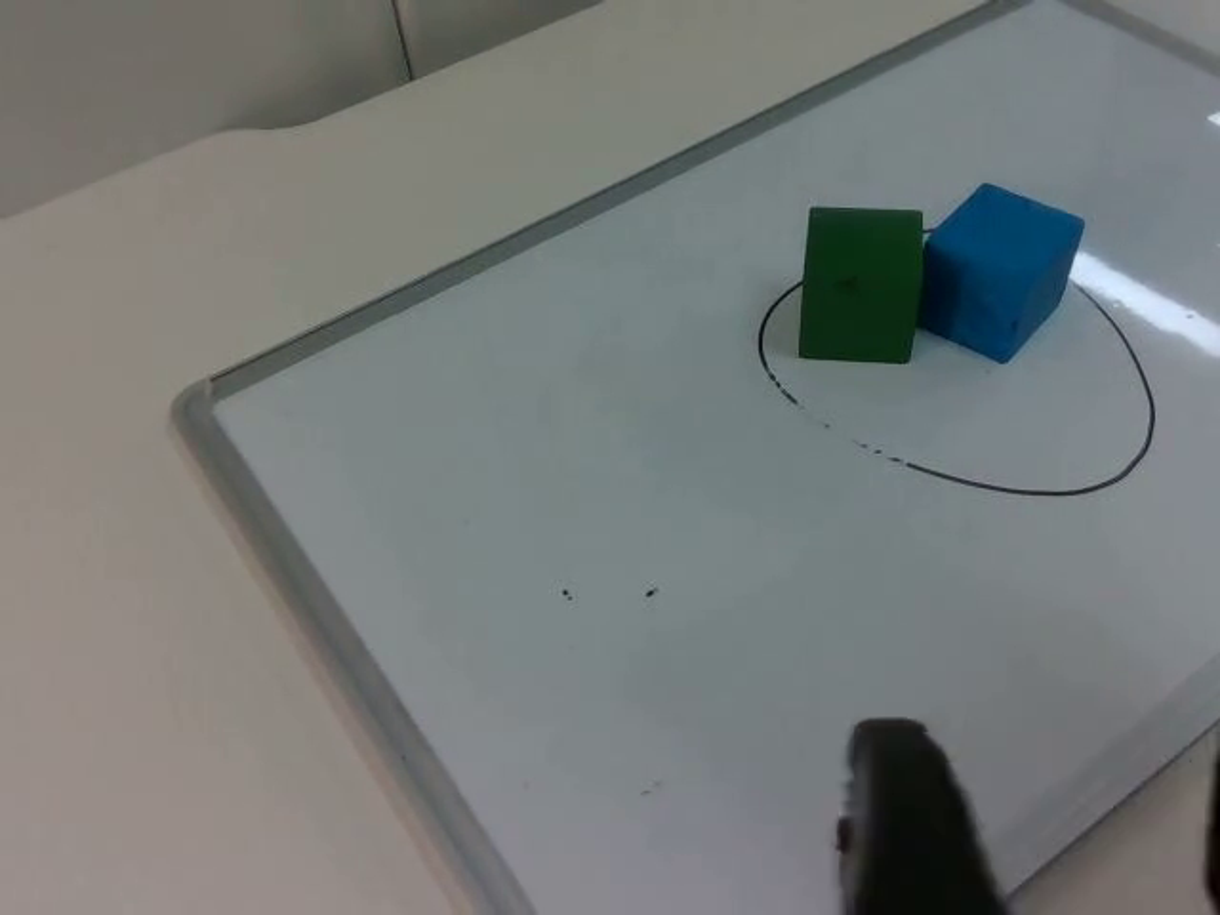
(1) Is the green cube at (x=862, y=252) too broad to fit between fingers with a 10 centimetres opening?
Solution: no
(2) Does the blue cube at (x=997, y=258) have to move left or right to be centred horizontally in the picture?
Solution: left
